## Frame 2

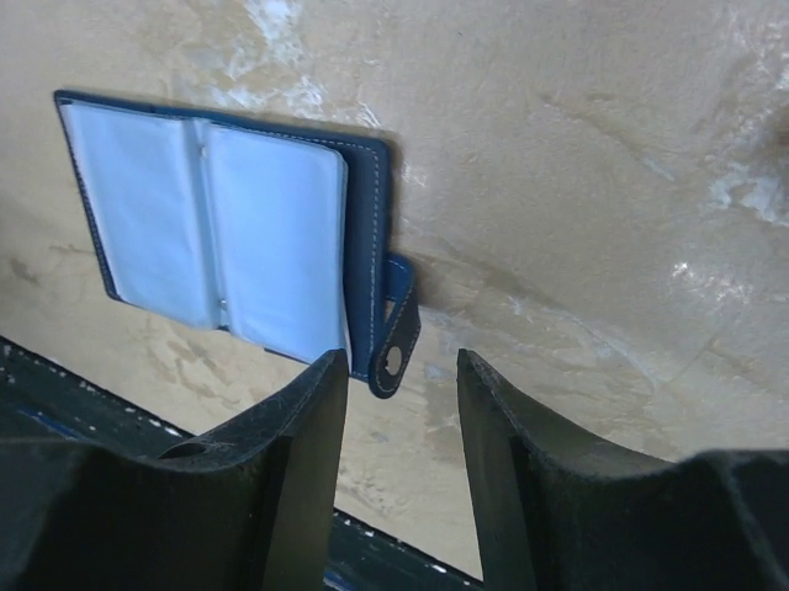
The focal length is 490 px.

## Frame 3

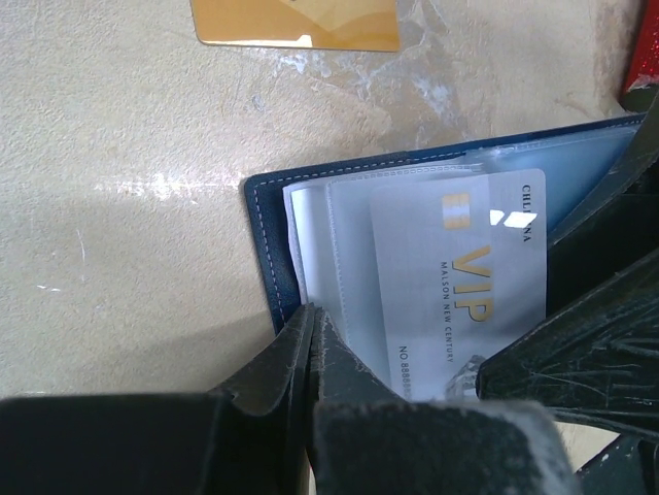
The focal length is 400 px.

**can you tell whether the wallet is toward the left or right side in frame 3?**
Right

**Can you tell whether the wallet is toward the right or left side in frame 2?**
Left

